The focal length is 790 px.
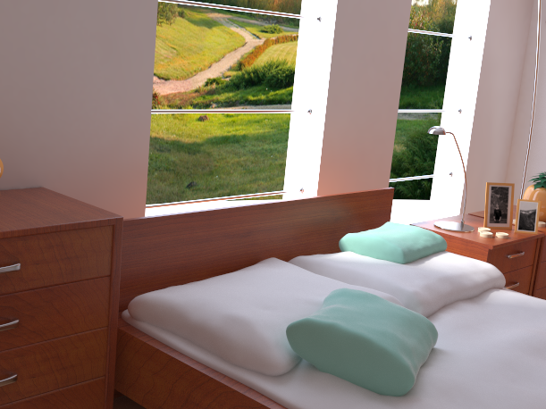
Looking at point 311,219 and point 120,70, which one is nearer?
point 120,70

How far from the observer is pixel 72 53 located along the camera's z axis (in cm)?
234

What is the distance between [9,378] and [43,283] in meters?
0.24

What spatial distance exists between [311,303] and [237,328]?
12.9 inches

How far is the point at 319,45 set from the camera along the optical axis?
323 centimetres

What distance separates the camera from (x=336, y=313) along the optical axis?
2036mm

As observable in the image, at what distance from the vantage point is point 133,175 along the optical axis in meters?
2.60

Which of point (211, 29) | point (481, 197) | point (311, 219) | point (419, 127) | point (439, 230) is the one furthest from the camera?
point (419, 127)

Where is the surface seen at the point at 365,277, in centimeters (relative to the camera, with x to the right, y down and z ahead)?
(30, 24, 260)

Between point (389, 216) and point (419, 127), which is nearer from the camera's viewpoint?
point (389, 216)

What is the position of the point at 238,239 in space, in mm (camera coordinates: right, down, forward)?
(-117, 118, 2657)

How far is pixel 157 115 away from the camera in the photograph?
16.9ft

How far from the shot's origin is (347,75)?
3.29 metres

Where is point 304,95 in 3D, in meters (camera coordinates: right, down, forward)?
(0.13, -0.45, 3.31)

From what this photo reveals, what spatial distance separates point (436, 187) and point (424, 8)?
220cm

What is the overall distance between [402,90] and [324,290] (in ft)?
12.8

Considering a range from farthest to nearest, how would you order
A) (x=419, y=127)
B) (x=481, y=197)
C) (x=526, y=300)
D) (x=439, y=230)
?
(x=419, y=127)
(x=481, y=197)
(x=439, y=230)
(x=526, y=300)

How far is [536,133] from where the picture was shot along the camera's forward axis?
4364 mm

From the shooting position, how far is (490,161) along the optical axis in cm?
433

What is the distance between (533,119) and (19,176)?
2.83m

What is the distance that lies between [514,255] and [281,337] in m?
1.47

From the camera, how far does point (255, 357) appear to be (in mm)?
1956
